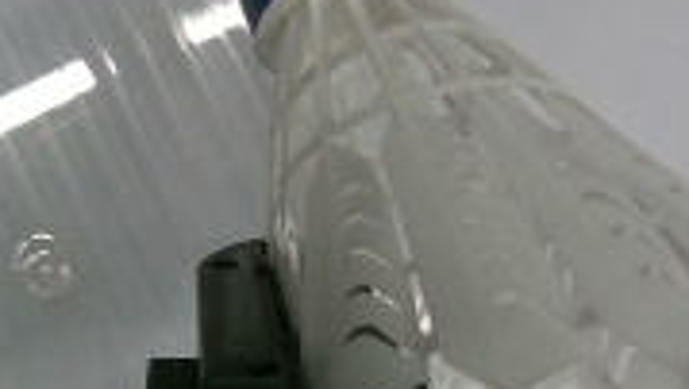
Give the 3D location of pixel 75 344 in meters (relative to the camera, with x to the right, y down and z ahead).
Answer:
(-0.066, 0.036, 0.193)

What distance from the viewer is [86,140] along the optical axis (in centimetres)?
20.3

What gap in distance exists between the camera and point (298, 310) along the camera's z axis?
93 mm

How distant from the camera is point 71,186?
200mm

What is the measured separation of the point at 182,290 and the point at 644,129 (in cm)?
13.0

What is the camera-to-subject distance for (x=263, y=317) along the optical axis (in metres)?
0.094

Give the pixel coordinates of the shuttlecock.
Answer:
[456, 209]

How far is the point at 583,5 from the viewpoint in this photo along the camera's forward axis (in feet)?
0.796

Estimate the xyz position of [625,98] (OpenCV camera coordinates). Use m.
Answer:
(0.072, -0.024, 0.242)

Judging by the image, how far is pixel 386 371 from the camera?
0.085 metres

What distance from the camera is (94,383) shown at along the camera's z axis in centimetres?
19.3

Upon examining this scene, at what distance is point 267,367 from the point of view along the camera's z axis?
0.085 metres
